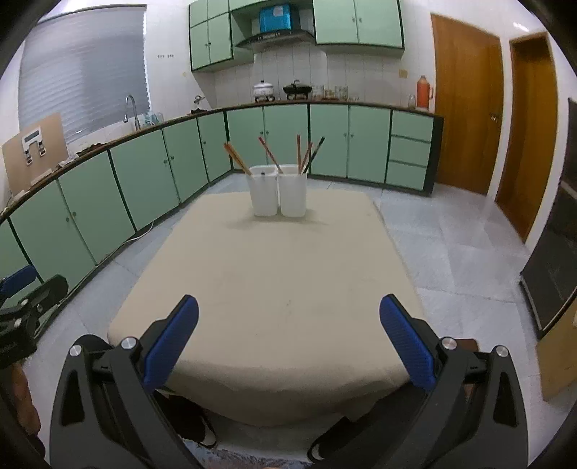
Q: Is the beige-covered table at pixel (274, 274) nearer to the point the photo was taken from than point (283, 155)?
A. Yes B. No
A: A
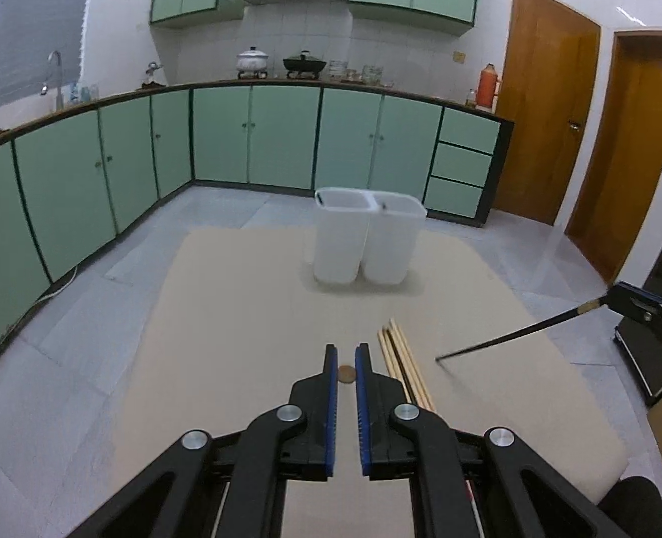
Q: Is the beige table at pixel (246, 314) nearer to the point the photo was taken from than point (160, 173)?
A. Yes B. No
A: A
